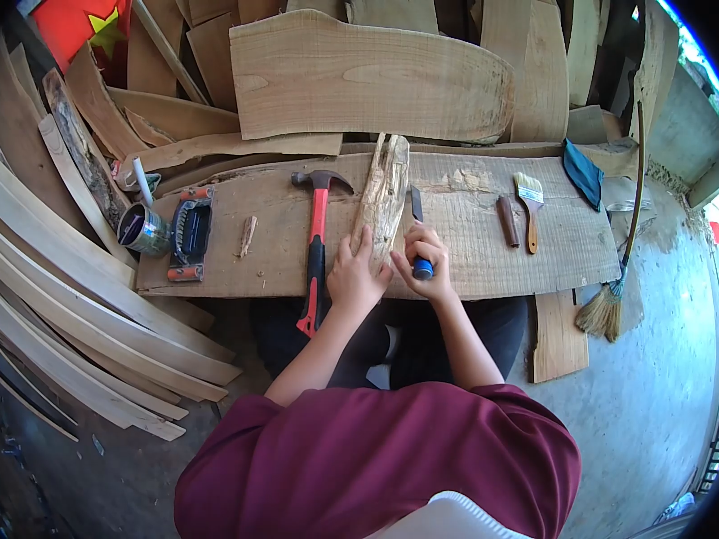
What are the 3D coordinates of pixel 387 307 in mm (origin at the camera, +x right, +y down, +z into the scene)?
(70, 96, 694)

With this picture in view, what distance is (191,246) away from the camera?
0.525 metres

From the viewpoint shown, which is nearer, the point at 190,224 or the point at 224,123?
the point at 190,224

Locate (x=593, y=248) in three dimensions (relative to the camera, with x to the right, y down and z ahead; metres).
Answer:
(0.592, -0.060, 0.508)

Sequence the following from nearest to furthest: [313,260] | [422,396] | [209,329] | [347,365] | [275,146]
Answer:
[422,396] → [313,260] → [275,146] → [347,365] → [209,329]

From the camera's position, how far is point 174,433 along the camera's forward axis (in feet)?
2.134

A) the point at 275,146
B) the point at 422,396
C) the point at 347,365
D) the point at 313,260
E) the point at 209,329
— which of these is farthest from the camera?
the point at 209,329

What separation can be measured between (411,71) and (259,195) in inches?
17.12

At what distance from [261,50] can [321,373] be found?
0.640m

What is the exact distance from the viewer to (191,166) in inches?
25.37

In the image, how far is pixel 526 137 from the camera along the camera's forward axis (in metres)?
0.682

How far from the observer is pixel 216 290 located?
1.711 feet

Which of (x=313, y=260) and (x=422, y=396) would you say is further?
(x=313, y=260)

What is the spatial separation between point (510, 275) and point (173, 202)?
791 millimetres

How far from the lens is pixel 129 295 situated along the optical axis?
0.512 meters

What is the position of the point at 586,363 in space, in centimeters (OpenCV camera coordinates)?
(81.2, 31.8, 68.8)

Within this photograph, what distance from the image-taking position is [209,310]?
0.798 m

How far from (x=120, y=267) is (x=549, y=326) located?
1.273 meters

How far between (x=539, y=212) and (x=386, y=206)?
0.367m

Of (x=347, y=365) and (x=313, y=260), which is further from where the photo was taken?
(x=347, y=365)

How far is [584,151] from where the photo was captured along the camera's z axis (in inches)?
22.35

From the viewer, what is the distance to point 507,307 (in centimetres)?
57.3

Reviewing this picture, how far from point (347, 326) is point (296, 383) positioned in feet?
0.417
